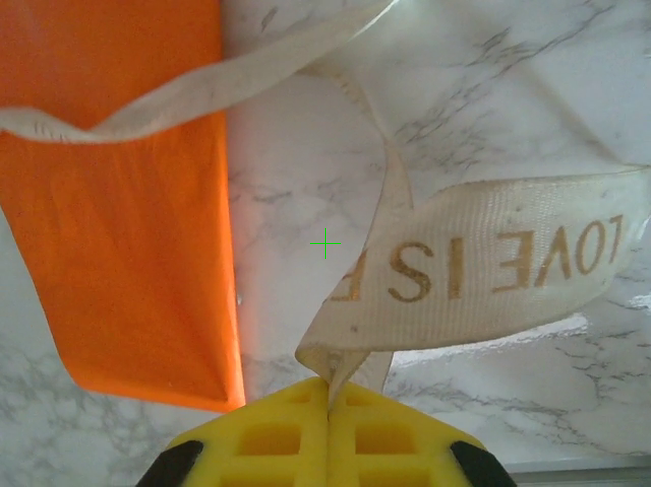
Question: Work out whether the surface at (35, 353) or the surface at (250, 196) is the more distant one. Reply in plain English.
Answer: Of the surface at (35, 353) and the surface at (250, 196), the one farther from the camera is the surface at (35, 353).

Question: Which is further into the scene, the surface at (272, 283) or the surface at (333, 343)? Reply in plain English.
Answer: From the camera's viewpoint, the farther of the surface at (272, 283) and the surface at (333, 343) is the surface at (272, 283).

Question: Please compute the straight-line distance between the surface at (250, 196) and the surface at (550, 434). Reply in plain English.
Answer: The actual distance between the surface at (250, 196) and the surface at (550, 434) is close to 23.8 cm.

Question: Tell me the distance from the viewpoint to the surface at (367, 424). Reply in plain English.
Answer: Relative to the camera, the surface at (367, 424) sits at a depth of 7.1 cm.

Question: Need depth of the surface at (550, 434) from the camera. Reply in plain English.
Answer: The camera is separated from the surface at (550, 434) by 23.4 cm.

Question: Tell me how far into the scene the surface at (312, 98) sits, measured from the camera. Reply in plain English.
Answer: The depth of the surface at (312, 98) is 24.2 cm.

